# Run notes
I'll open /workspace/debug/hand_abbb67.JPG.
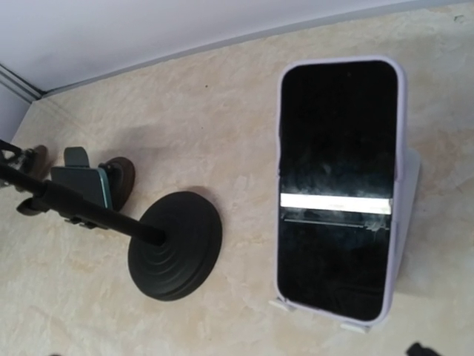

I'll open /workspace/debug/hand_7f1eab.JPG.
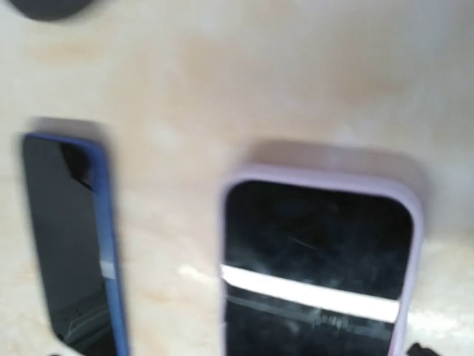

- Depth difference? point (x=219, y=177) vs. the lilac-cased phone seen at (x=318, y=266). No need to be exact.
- 2 cm
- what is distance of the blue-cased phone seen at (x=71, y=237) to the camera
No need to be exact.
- 19 cm
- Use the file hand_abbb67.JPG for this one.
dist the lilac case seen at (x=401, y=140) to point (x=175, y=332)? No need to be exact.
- 26 cm
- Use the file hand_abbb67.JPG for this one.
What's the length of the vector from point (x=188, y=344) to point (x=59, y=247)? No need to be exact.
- 28 cm
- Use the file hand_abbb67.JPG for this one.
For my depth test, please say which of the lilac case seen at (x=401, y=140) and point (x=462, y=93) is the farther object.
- point (x=462, y=93)
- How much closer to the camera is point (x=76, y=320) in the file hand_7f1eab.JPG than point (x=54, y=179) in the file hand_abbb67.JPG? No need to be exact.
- 27 cm
